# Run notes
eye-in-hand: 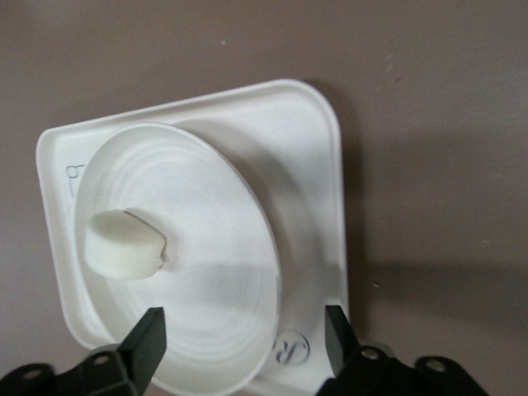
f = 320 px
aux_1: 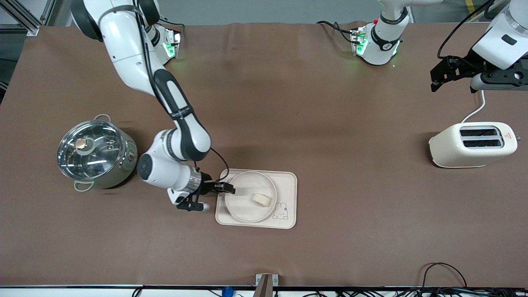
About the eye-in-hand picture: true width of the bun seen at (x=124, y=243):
5.6 cm
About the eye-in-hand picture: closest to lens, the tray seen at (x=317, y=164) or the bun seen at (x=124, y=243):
the tray
